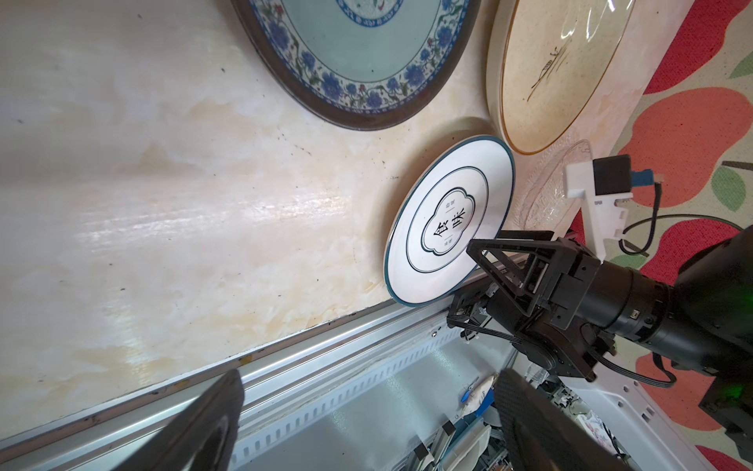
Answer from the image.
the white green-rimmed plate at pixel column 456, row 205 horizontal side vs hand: right
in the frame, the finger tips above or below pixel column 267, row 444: above
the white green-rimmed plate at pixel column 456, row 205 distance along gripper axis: 0.193 metres
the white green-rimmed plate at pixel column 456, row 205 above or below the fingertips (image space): above
